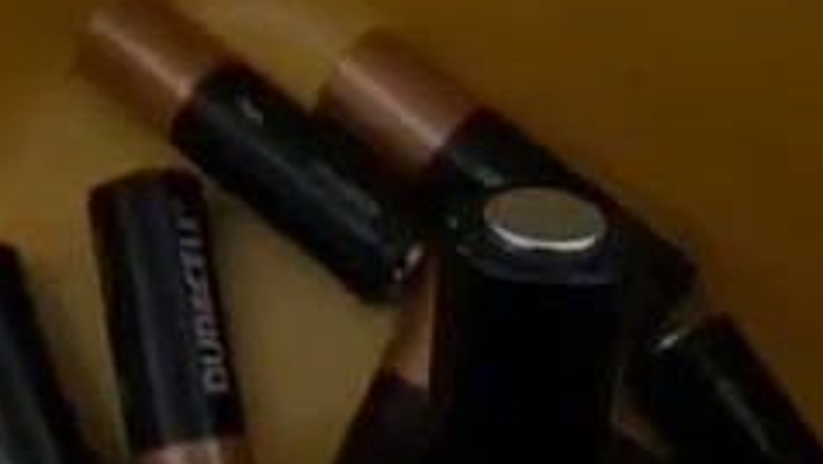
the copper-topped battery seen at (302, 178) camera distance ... 13.1 centimeters
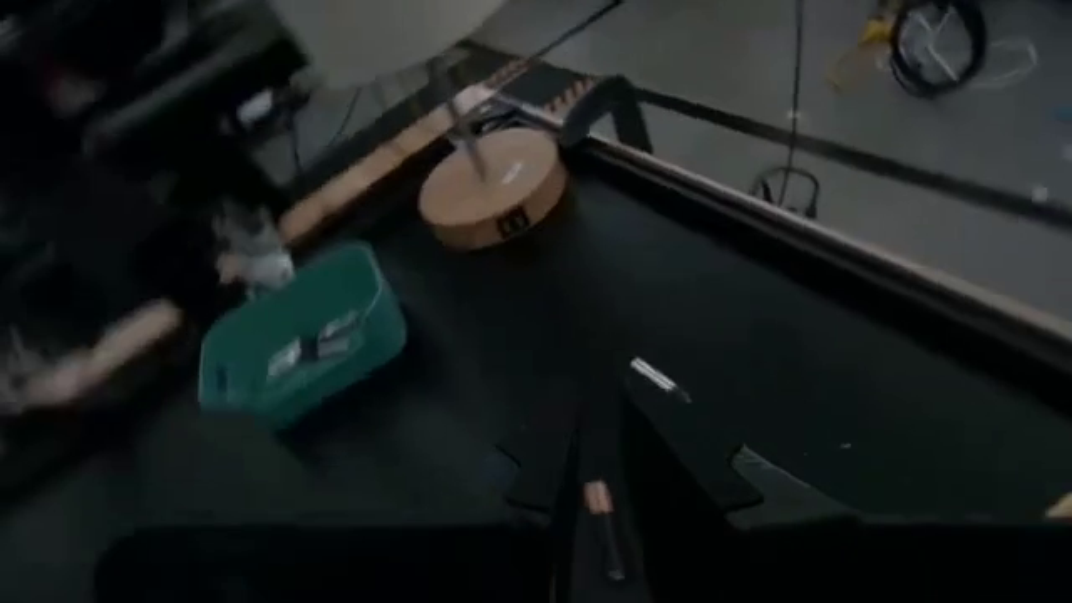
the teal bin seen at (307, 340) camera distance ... 47.4 centimeters
